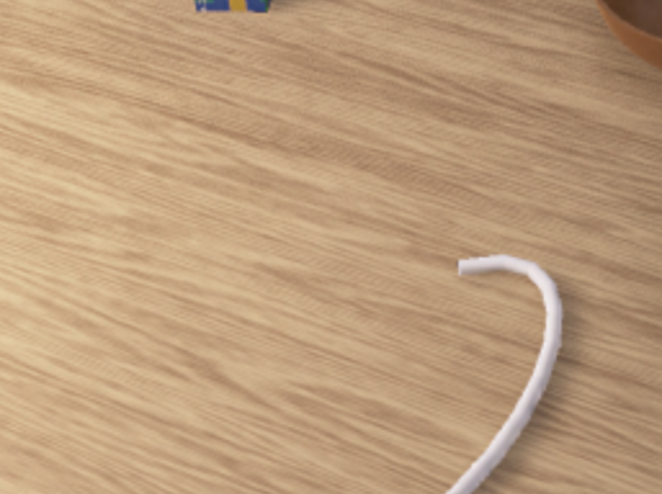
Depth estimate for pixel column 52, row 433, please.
It's about 568 mm away.
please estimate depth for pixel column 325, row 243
Roughly 632 mm from the viewpoint.
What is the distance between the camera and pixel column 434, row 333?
Somewhere near 584 mm.
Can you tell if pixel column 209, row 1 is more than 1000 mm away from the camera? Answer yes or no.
no
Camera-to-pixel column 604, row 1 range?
Roughly 703 mm.
